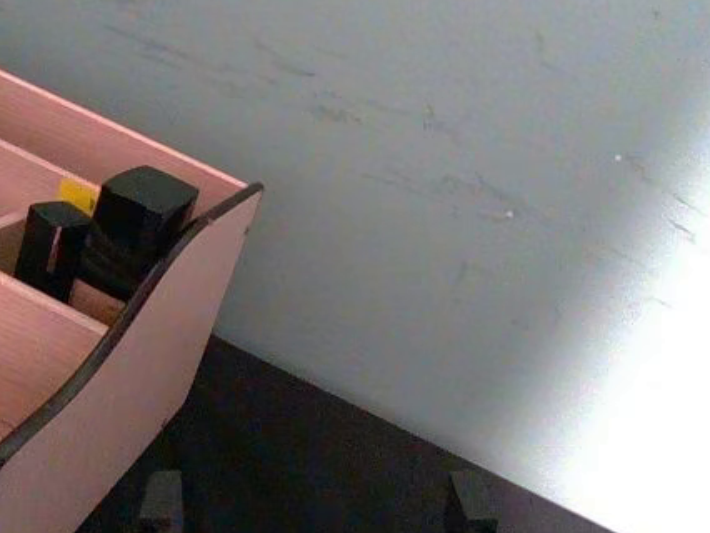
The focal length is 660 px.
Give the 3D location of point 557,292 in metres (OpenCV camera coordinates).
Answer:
(0.118, 0.016, 0.401)

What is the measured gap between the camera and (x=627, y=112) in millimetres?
364

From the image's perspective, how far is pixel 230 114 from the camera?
40.2cm

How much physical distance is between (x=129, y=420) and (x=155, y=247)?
0.278 feet

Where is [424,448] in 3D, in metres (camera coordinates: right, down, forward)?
(0.043, 0.116, 0.420)

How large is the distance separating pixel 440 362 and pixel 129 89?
266mm

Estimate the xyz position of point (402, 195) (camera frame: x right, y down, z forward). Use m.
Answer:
(0.027, -0.042, 0.399)

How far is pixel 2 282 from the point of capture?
0.718 ft

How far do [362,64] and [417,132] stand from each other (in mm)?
50

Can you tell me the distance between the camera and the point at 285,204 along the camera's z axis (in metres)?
0.41

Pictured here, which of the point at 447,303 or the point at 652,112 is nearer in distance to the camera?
the point at 652,112

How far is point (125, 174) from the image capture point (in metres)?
0.24

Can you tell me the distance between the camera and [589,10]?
352 millimetres

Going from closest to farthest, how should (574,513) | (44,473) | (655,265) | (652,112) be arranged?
(44,473)
(652,112)
(655,265)
(574,513)

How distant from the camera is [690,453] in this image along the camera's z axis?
418mm

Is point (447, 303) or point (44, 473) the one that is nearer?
point (44, 473)

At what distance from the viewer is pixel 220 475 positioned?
1.066 feet

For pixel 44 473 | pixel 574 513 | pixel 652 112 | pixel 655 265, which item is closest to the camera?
pixel 44 473

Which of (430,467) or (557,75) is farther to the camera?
(430,467)

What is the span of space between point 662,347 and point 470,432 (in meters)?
0.13

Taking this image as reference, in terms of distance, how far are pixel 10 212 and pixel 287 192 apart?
0.569 feet

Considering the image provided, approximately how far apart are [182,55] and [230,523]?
272 millimetres

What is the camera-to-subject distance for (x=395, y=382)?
0.44 metres
